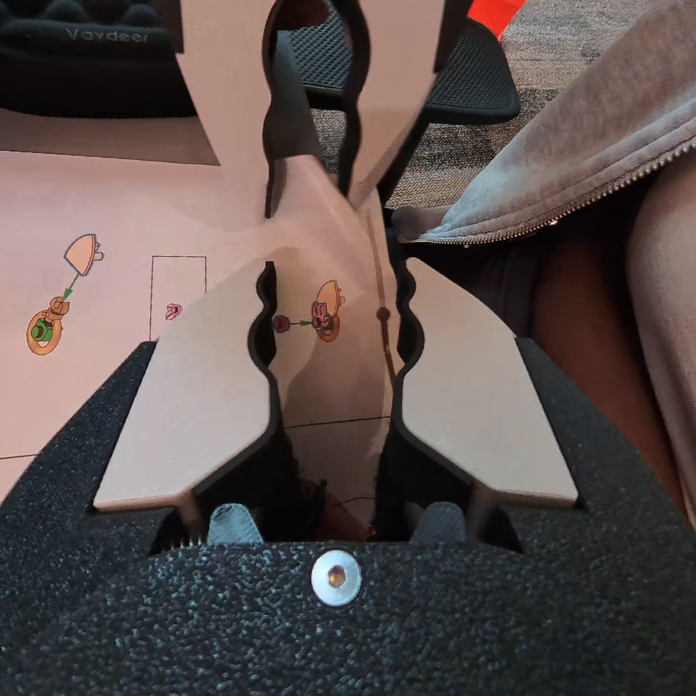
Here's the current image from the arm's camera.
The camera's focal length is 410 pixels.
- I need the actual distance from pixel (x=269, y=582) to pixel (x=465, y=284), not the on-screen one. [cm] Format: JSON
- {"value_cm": 22.4}
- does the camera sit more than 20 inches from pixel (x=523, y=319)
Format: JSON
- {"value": false}
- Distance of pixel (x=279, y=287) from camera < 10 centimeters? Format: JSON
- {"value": false}
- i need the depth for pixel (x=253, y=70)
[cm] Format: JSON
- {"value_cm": 10.3}
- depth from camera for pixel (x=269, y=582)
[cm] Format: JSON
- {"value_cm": 5.4}
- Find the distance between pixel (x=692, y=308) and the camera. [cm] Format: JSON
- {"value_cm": 13.9}
